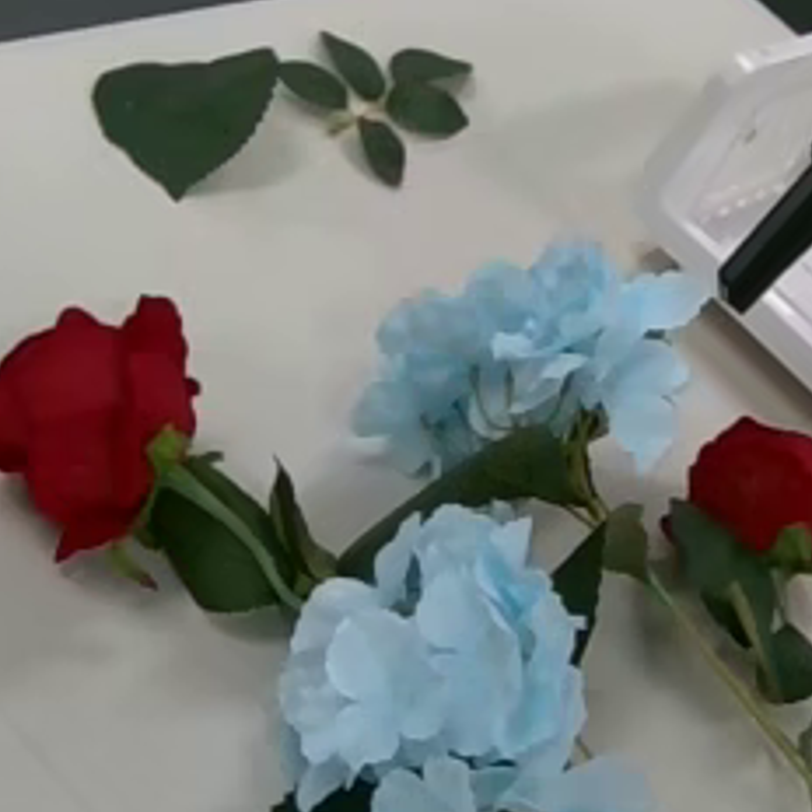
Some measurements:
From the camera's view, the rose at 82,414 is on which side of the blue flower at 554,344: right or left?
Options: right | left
left
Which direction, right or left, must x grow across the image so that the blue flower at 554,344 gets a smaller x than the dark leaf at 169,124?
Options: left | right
left
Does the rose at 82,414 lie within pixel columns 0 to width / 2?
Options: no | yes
yes
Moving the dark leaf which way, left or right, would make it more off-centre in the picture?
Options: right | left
left
